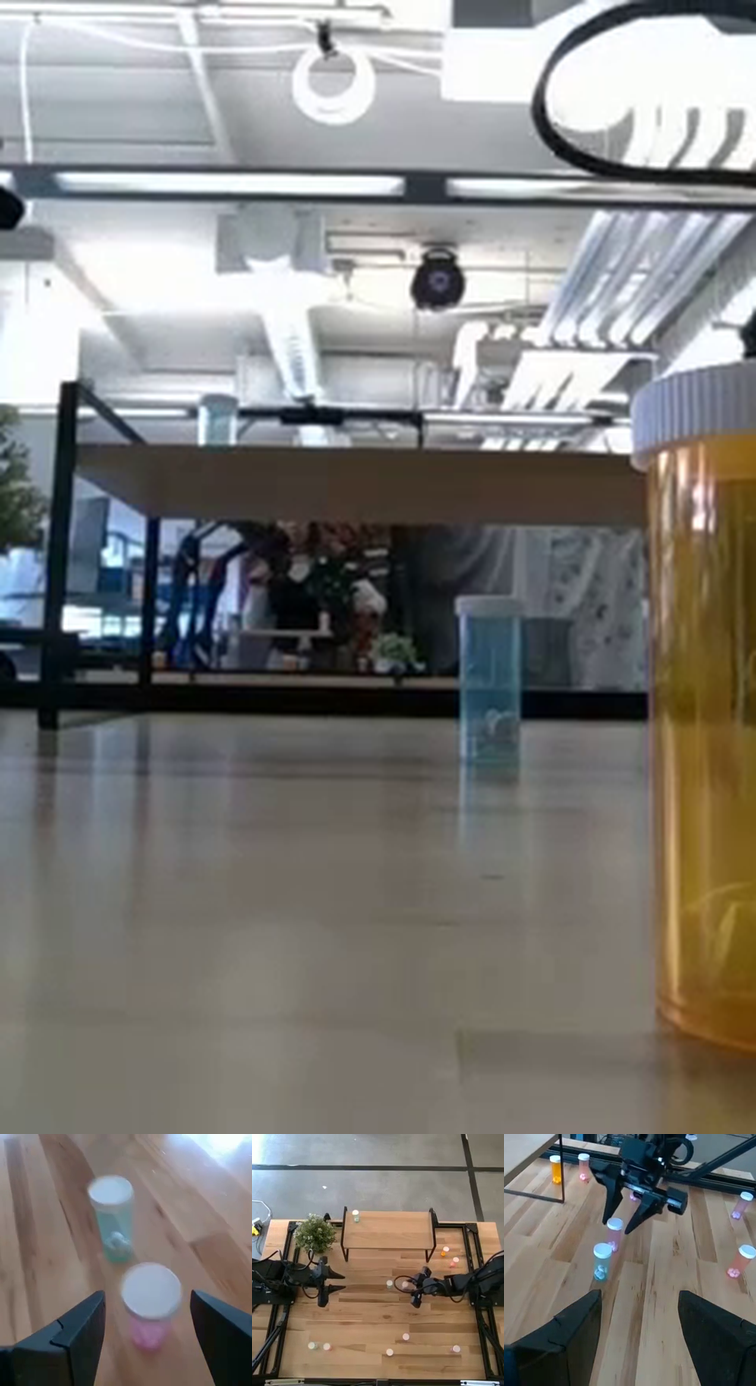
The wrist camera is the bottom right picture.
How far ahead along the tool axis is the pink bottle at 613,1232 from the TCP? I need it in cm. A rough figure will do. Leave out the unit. 28
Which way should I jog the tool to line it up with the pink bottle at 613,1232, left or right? left
